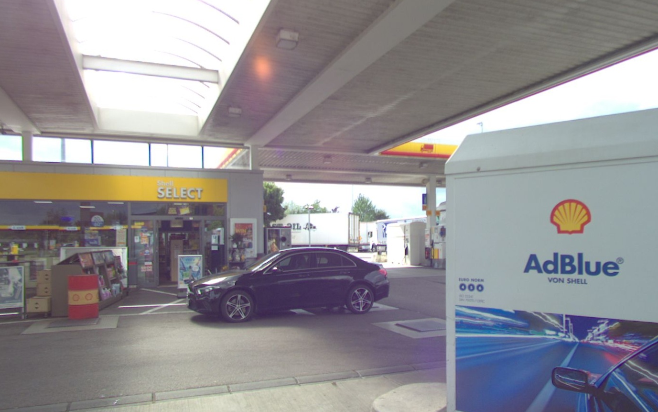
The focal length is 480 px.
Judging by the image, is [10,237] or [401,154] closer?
[401,154]

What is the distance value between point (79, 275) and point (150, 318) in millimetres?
1862

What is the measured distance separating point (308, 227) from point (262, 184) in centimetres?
2633

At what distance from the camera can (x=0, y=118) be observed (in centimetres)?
1302

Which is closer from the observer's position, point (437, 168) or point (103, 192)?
point (103, 192)

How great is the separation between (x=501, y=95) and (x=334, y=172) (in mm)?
20697

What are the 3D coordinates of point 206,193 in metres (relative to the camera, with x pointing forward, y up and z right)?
(16.65, 0.43, -4.27)

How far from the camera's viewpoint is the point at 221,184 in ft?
55.4

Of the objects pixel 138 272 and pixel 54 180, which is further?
pixel 138 272

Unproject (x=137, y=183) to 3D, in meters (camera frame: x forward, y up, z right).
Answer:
(15.82, 0.72, -6.35)

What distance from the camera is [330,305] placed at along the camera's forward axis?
1017 centimetres

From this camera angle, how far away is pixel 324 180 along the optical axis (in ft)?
92.9

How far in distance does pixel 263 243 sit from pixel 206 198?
2.54 metres

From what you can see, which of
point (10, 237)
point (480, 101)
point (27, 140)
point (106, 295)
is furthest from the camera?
point (10, 237)

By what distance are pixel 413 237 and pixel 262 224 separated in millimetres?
12225

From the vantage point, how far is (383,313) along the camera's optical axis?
10526 millimetres

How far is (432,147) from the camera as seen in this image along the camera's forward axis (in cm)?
2080

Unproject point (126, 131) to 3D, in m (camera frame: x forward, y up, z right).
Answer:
(15.33, 2.29, -6.47)

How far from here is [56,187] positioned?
49.1 feet

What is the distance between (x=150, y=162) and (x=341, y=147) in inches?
275

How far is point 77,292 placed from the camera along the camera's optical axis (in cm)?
966

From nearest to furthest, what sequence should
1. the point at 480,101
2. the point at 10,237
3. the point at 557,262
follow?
the point at 557,262 → the point at 480,101 → the point at 10,237

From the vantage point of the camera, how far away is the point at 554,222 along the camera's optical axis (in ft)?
10.6
